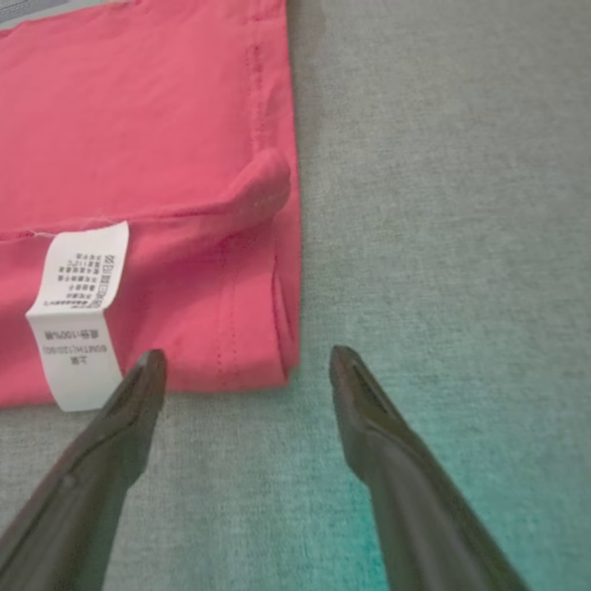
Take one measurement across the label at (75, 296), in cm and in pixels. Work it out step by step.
Real size ≈ 5.7 cm
Edges: (70, 411), (79, 231)
Size in the image = sqrt((79 - 70)^2 + (411 - 231)^2) = 180 px
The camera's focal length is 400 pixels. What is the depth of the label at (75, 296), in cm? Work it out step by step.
Depth = focal length * real size / size in the image = 400 * 5.7 / 180 = 12.7 cm
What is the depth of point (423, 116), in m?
0.16
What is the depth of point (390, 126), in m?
0.16
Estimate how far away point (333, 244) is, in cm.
13.9
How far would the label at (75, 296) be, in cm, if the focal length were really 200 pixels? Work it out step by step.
Depth = focal length * real size / size in the image = 200 * 5.7 / 180 = 6.3 cm
